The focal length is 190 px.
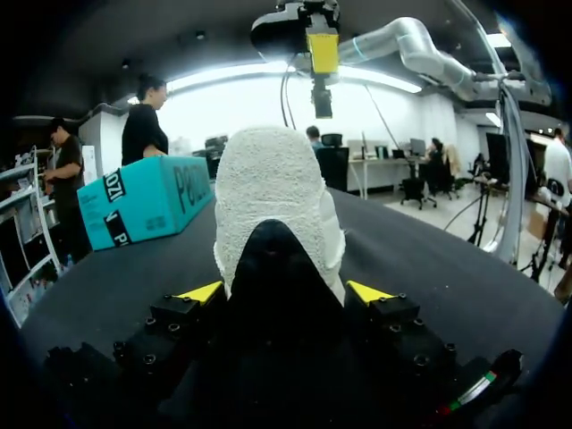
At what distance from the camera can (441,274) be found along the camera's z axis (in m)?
0.124

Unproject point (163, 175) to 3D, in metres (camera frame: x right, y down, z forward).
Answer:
(-0.225, -0.080, 0.285)

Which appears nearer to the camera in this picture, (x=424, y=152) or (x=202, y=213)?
(x=202, y=213)

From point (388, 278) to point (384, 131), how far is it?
4225 mm

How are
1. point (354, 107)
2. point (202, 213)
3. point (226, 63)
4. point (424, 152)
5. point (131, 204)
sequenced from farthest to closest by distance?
point (424, 152) → point (354, 107) → point (226, 63) → point (202, 213) → point (131, 204)

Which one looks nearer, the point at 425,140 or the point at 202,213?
the point at 202,213

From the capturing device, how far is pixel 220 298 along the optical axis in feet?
0.316

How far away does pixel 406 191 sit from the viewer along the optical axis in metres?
2.750

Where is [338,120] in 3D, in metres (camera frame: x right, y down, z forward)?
(0.972, -1.860, 3.098)

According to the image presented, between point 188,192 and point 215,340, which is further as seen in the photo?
point 188,192

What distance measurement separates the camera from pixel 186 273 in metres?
0.188

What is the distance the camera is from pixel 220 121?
107.16 inches

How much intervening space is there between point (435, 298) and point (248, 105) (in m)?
3.394

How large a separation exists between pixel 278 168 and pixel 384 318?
77 mm

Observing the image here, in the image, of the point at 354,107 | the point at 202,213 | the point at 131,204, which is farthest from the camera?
the point at 354,107

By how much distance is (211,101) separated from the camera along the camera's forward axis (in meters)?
2.580

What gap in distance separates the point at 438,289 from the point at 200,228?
15.00 inches

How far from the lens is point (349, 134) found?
10.556ft

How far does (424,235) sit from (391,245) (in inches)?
2.41

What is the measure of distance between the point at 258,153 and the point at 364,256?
0.511 feet

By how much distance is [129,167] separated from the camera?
0.257 meters

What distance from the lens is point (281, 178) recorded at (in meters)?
0.080

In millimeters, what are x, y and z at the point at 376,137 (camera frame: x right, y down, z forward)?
(1870, -1705, 3329)
